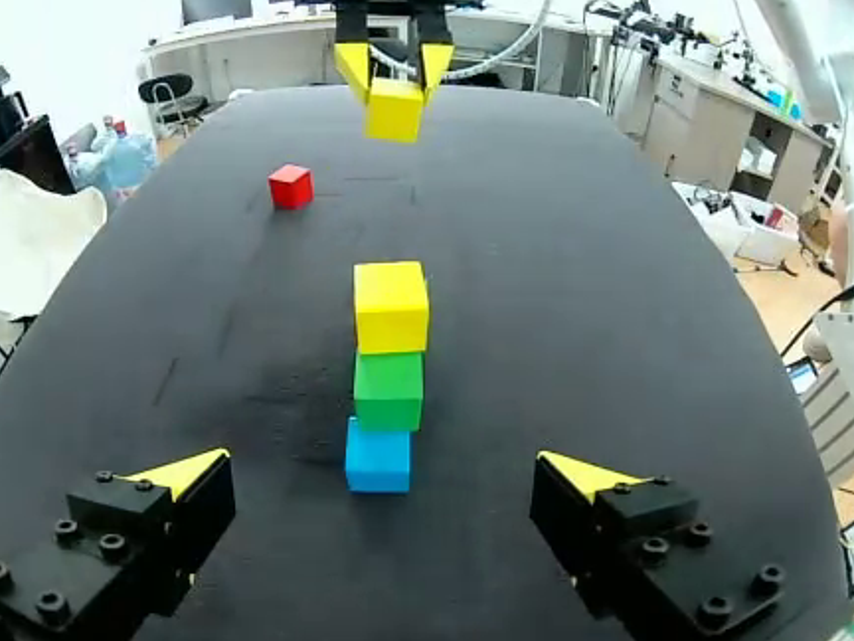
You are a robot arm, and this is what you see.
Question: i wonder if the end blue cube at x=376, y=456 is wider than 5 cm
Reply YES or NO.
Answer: NO

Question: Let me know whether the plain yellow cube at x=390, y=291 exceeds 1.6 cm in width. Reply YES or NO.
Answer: YES

